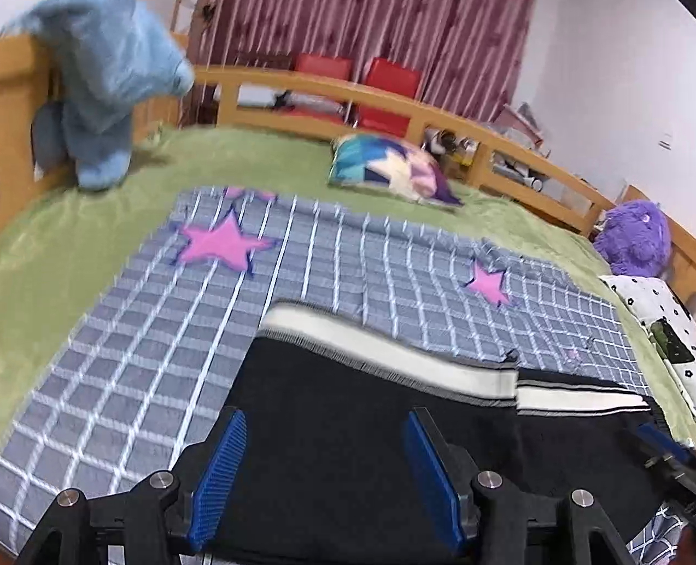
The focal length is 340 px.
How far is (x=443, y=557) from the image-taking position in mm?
176

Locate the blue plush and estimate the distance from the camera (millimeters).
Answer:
(106, 91), 443 millimeters

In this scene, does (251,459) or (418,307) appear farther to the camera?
(418,307)

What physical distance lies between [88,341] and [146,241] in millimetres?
213

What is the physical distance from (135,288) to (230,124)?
0.914 meters

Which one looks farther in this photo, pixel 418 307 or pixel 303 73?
pixel 303 73

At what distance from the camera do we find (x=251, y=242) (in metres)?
0.518

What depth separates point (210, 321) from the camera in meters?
0.358

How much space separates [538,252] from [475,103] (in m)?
1.915

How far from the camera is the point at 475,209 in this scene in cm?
102.0

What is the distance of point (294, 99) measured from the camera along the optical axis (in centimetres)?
178.8

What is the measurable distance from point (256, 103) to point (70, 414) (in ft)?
6.252

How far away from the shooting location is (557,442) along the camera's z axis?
1.030ft

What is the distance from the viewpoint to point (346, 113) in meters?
1.875

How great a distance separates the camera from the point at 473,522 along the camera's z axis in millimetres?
59

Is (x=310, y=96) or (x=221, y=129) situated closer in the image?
(x=221, y=129)

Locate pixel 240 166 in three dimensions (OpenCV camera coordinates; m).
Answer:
(-0.274, -0.312, 0.822)

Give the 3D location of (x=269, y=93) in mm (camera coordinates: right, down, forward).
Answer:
(-451, -1178, 1793)
